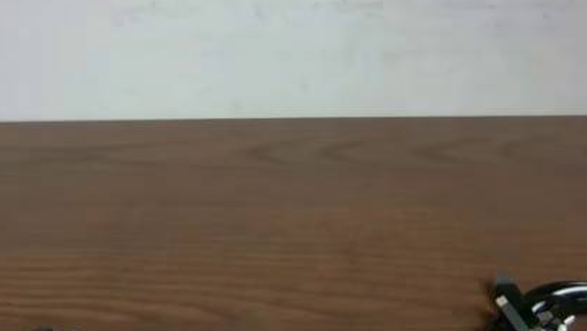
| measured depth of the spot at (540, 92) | 59.3 centimeters |
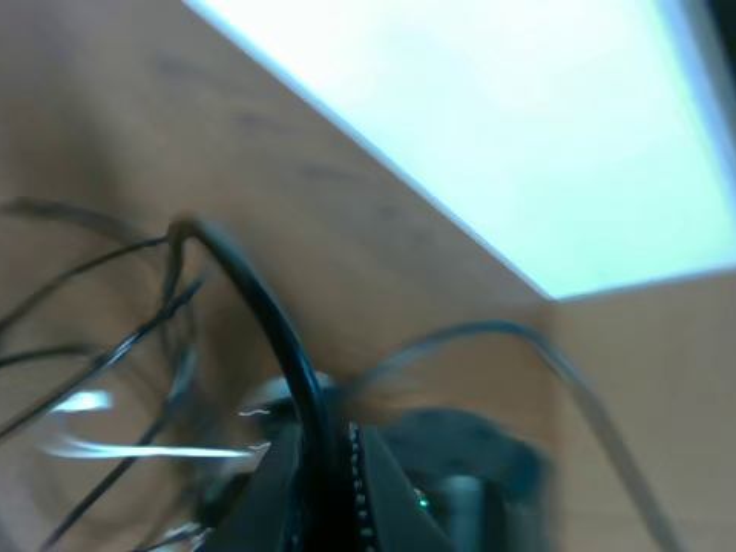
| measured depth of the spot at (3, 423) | 30.9 centimeters |
